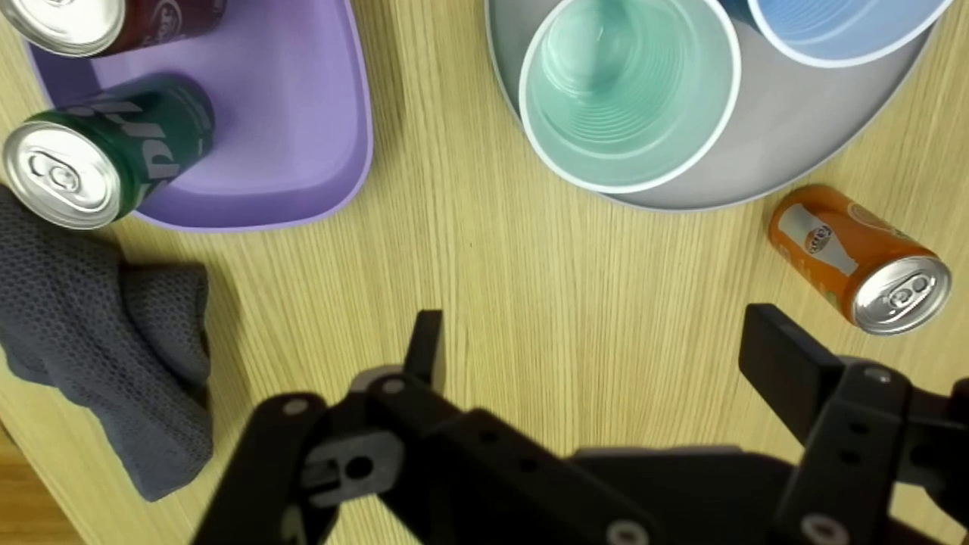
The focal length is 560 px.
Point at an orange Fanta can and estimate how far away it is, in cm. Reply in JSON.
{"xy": [855, 256], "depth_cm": 31.5}
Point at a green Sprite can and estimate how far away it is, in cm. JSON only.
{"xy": [144, 144], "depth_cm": 27.5}
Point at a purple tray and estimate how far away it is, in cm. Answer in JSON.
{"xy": [303, 160], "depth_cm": 36.5}
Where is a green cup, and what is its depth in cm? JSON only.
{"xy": [632, 99], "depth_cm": 31.6}
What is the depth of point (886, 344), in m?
0.442
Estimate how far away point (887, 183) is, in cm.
37.6
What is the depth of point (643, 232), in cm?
39.3
